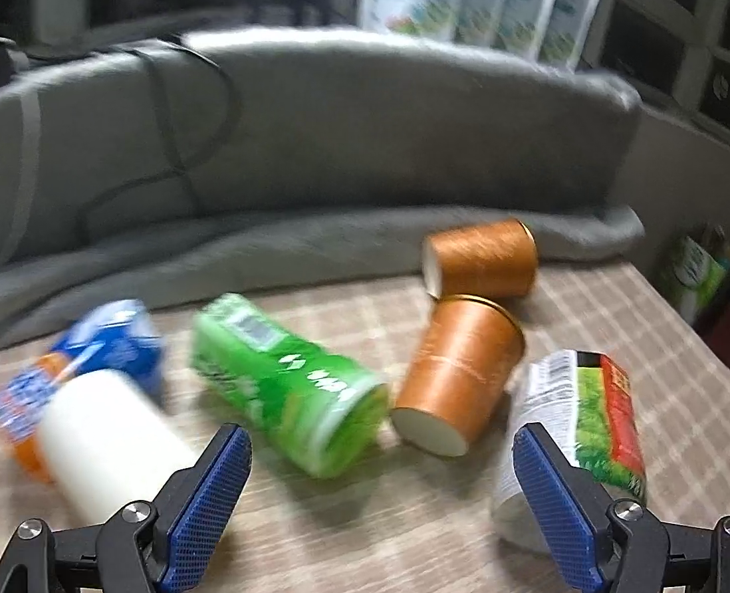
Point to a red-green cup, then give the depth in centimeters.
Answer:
(580, 435), 16.1 centimeters

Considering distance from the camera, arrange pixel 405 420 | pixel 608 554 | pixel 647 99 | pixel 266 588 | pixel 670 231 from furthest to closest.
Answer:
1. pixel 647 99
2. pixel 670 231
3. pixel 405 420
4. pixel 266 588
5. pixel 608 554

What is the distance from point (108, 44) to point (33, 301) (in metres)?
0.862

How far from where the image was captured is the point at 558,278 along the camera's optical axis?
1.289 ft

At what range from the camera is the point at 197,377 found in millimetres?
264

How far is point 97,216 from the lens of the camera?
0.926 feet

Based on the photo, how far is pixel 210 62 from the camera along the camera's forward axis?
24.2cm

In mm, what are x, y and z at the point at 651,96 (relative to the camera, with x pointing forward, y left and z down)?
(1279, -1206, -881)

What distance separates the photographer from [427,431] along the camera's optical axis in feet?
0.723

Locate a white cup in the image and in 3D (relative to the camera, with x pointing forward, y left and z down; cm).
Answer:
[114,448], at (14.8, 11.2, 6.5)

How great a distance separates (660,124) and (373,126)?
40.3 cm

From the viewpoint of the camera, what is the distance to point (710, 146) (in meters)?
0.460

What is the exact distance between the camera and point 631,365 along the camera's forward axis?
0.311m

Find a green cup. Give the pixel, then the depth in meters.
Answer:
[291,386], 0.199 meters

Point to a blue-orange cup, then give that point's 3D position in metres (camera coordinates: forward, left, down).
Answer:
[85,355], at (0.190, 0.158, 0.031)

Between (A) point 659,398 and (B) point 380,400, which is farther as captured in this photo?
(A) point 659,398

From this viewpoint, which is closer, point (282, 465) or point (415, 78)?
point (282, 465)

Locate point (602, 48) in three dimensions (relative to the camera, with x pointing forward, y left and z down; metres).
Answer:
(1.080, -0.826, -0.900)

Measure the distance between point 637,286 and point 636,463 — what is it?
1.089ft

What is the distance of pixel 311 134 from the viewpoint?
0.306 meters

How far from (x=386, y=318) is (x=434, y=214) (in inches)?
4.20
